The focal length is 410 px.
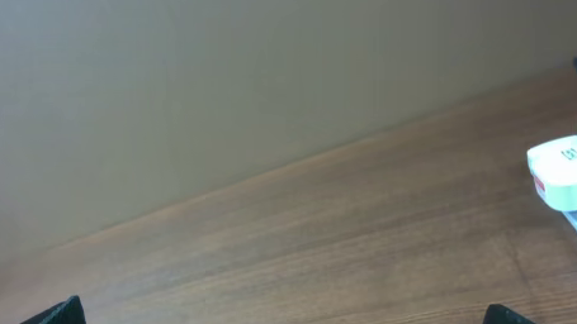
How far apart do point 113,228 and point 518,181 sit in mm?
645

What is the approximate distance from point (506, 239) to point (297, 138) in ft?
1.175

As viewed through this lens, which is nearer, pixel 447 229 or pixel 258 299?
pixel 447 229

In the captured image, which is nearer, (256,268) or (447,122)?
(256,268)

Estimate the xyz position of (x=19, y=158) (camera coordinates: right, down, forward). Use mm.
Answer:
(-467, -5, 703)

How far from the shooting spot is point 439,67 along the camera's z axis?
0.568 metres

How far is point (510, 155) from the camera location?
428mm

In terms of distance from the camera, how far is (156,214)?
70.6cm

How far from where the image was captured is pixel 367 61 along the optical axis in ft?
1.882

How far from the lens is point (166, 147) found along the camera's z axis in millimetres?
665

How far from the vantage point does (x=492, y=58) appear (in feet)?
1.823

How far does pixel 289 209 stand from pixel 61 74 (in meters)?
0.413

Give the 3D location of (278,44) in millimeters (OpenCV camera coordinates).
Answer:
(-14, -162, 575)

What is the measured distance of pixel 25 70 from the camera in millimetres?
628

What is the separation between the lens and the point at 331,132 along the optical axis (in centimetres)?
62.4

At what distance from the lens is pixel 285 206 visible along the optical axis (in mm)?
535

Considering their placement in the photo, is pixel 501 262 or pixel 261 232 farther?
pixel 261 232

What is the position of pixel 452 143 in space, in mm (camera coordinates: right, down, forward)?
(196, -22, 496)

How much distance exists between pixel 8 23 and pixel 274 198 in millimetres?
468

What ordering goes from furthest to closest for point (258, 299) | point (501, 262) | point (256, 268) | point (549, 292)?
point (256, 268) → point (258, 299) → point (501, 262) → point (549, 292)

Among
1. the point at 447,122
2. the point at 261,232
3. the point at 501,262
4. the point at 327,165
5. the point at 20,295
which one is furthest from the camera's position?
the point at 20,295

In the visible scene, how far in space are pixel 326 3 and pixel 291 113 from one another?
0.527 ft

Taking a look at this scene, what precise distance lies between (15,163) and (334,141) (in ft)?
1.819
